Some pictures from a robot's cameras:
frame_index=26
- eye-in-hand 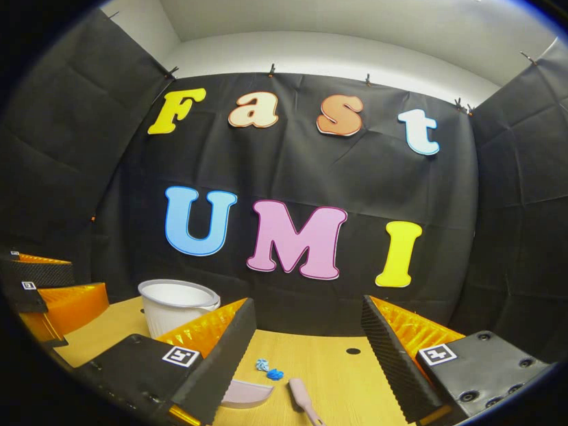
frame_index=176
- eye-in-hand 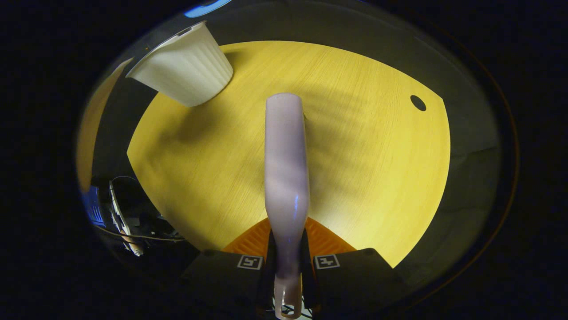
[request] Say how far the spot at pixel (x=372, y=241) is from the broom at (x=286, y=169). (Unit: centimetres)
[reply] About 19.9 centimetres.
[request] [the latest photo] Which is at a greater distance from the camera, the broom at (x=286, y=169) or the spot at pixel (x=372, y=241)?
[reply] The spot at pixel (x=372, y=241).
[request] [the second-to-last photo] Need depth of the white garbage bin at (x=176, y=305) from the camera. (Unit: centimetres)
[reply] About 42.4 centimetres.
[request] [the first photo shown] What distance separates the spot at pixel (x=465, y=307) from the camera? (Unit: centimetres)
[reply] About 65.0 centimetres.
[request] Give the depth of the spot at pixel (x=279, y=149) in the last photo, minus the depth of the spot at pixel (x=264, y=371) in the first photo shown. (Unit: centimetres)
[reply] -36.7 centimetres.
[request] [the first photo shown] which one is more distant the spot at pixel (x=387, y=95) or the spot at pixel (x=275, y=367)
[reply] The spot at pixel (x=387, y=95).
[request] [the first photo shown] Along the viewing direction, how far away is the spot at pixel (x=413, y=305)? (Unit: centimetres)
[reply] About 73.5 centimetres.
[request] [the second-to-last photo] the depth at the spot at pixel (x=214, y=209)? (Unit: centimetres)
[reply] About 82.6 centimetres.
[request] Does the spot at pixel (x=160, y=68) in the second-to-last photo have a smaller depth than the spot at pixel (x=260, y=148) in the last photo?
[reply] No.
